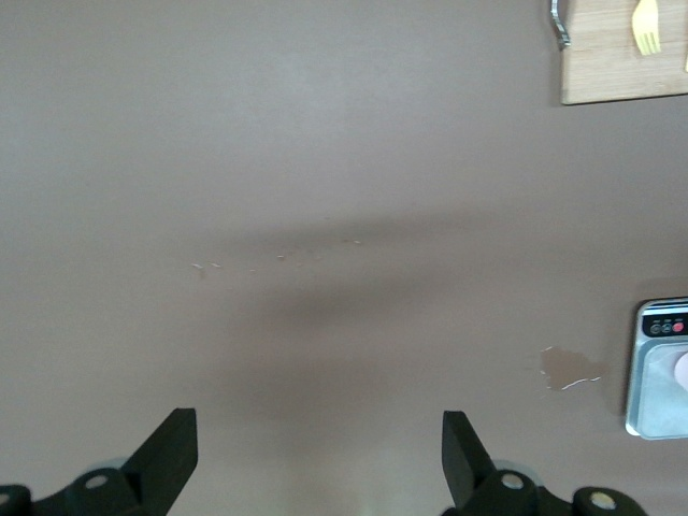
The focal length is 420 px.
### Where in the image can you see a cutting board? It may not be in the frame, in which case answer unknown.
624,65

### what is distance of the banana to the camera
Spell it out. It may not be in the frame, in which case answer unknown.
unknown

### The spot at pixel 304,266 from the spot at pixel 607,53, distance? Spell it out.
Forty-two centimetres.

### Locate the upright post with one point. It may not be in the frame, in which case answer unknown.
unknown

